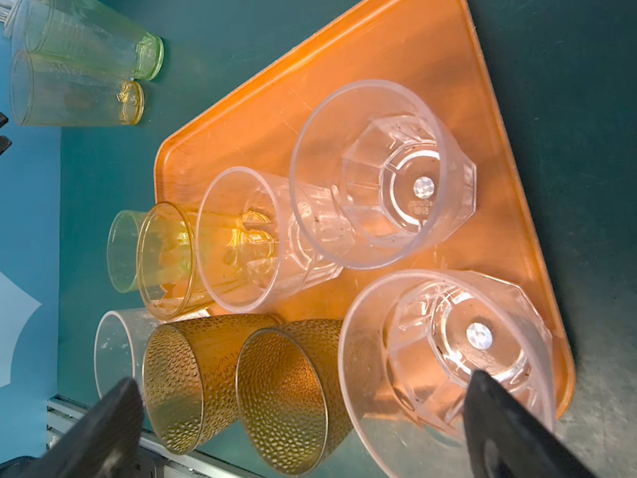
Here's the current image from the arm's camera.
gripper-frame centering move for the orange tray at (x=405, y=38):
right 83 millimeters / up 57 millimeters
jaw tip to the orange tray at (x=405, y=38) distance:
239 millimeters
